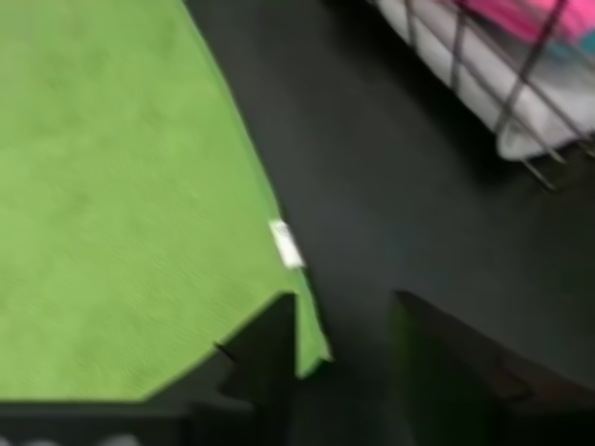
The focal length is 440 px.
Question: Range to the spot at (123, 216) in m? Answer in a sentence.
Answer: Measured from the camera, the spot at (123, 216) is 0.22 m away.

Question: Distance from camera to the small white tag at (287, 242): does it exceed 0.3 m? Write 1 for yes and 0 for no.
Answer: 0

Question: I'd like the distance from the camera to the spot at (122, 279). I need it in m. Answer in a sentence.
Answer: The picture puts the spot at (122, 279) at a depth of 0.21 m.

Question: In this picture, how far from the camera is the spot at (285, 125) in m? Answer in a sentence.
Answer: The camera sees the spot at (285, 125) at a depth of 0.22 m.

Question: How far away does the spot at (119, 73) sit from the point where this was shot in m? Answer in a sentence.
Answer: The z-distance from the camera to the spot at (119, 73) is 0.24 m.

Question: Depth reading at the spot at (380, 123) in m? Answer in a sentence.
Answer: From the look of it, the spot at (380, 123) is 0.22 m from the camera.

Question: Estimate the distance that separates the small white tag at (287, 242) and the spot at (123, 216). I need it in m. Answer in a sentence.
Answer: The estimated distance from the spot at (123, 216) to the small white tag at (287, 242) is 0.09 m.

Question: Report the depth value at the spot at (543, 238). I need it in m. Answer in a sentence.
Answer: The camera is separated from the spot at (543, 238) by 0.20 m.

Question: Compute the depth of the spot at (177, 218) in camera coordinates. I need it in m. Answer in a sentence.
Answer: The spot at (177, 218) appears at a camera distance of 0.22 m.

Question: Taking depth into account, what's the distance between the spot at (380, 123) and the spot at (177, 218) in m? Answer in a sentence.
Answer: The spot at (177, 218) lies at a distance from the spot at (380, 123) of about 0.11 m.

